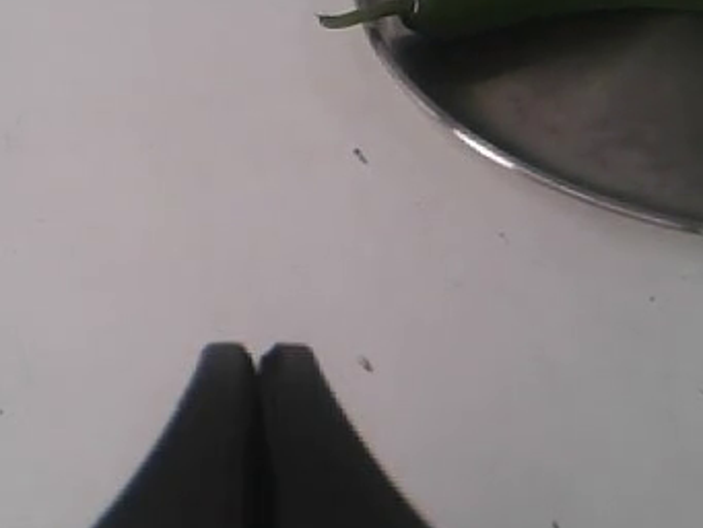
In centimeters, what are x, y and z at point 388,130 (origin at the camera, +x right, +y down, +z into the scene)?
(1.2, -4.3, 32.6)

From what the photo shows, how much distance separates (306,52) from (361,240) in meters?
0.09

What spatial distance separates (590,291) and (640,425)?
4.0 cm

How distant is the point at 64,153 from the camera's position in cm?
32.6

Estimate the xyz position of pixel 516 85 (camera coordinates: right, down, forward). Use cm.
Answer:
(5.4, -5.9, 33.9)

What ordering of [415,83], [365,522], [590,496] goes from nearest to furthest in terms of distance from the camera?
[365,522] → [590,496] → [415,83]

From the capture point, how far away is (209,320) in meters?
0.28

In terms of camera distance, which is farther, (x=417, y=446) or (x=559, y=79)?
(x=559, y=79)

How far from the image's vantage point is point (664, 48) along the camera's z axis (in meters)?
0.34

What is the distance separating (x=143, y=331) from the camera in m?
0.28

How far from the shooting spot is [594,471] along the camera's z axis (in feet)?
0.83

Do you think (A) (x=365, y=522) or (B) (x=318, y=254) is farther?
(B) (x=318, y=254)

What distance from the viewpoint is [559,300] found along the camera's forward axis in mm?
283

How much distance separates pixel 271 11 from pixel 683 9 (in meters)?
0.14

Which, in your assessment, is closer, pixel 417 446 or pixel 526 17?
pixel 417 446

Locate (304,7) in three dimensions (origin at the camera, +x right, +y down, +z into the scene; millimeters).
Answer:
(-17, -95, 370)

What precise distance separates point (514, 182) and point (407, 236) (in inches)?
1.51

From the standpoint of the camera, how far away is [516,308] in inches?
11.08

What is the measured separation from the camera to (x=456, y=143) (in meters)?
0.32

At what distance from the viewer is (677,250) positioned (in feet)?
0.96

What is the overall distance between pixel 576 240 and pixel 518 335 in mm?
37

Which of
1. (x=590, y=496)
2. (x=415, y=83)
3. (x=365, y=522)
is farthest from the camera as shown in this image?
(x=415, y=83)

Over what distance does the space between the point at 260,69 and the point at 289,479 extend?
0.27 metres
